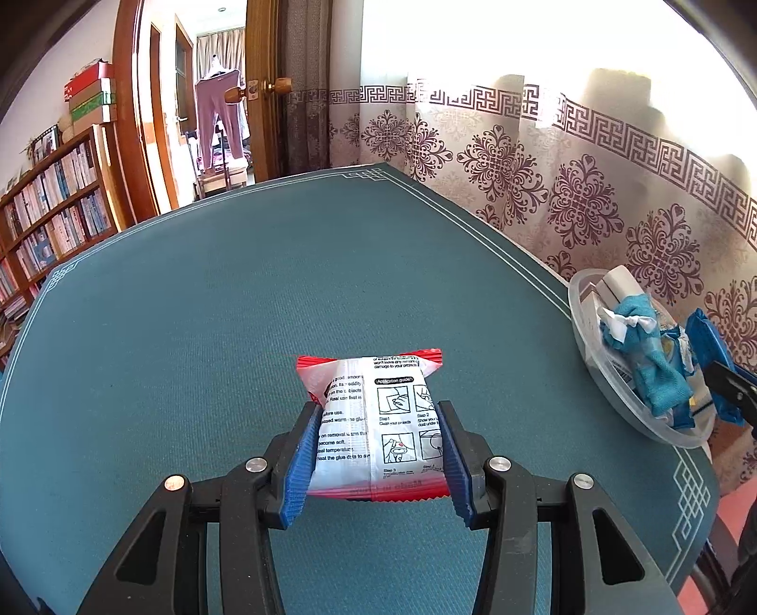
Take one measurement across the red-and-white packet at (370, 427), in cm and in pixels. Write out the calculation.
Actual size: about 4.3 cm
Edges: (320, 430), (438, 423)
Apparent size = sqrt((438 - 320)^2 + (430 - 423)^2) = 118 px
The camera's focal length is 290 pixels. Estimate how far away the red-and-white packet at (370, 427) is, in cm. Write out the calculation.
Distance from the camera = focal length * actual size / apparent size = 290 * 4.3 / 118 = 10.6 cm
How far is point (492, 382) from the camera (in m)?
0.196
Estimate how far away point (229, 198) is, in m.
0.416
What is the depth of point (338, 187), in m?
0.438
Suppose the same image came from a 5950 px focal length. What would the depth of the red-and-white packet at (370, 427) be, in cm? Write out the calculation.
Distance from the camera = focal length * actual size / apparent size = 5950 * 4.3 / 118 = 216.8 cm
